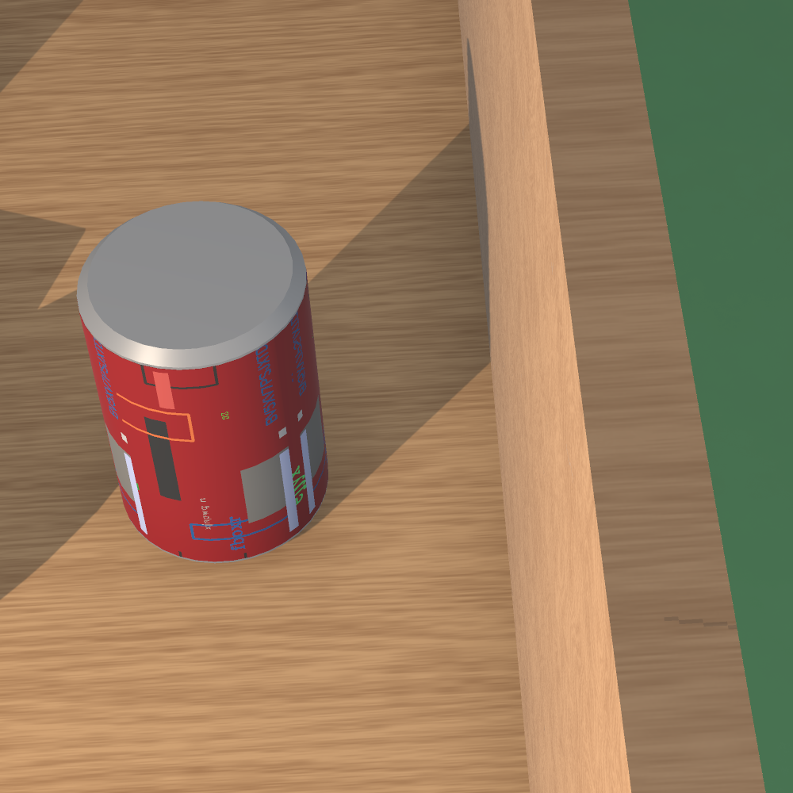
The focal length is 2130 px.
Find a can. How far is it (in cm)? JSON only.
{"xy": [207, 378], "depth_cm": 66.6}
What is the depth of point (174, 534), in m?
0.730
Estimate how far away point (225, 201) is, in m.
0.862
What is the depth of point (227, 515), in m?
0.718
